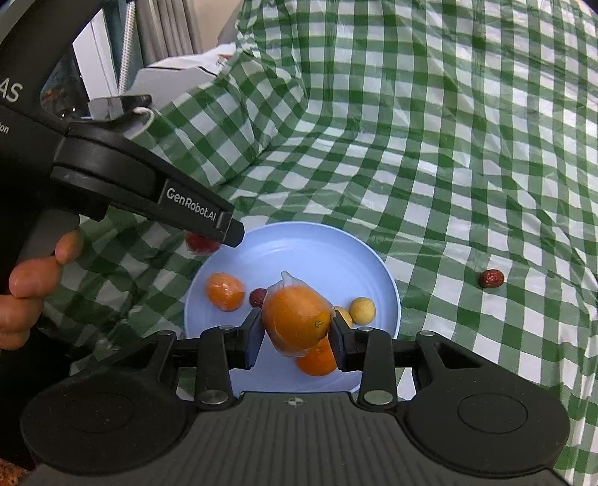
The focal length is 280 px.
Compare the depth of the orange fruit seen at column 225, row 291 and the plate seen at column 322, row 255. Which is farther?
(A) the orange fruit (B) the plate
(B) the plate
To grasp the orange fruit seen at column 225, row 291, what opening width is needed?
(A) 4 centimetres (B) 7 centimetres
(A) 4 centimetres
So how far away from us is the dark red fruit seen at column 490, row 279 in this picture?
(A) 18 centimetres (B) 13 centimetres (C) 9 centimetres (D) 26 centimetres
(D) 26 centimetres
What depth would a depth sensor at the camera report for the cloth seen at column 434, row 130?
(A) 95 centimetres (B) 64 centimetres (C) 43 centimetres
(C) 43 centimetres
